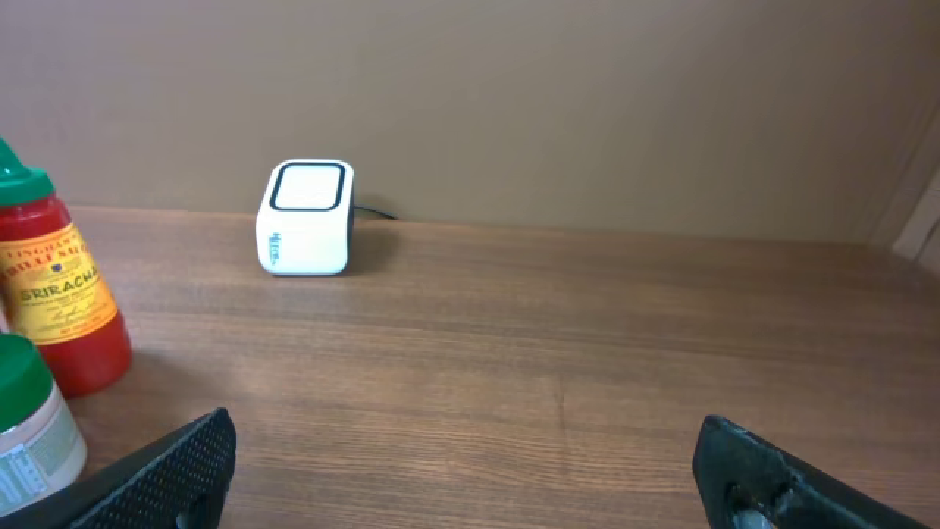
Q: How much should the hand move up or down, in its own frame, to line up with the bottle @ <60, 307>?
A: 8.3 centimeters down
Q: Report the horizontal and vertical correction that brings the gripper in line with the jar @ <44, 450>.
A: 21.6 centimeters to the left, 11.7 centimeters down
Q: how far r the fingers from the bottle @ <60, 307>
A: About 33.7 centimeters
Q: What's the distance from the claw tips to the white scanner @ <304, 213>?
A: About 42.6 centimeters
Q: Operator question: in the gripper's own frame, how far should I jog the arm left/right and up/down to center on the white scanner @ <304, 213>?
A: 16.5 centimeters to the left, 8.3 centimeters down
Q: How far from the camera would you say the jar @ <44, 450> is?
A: About 24.2 centimeters
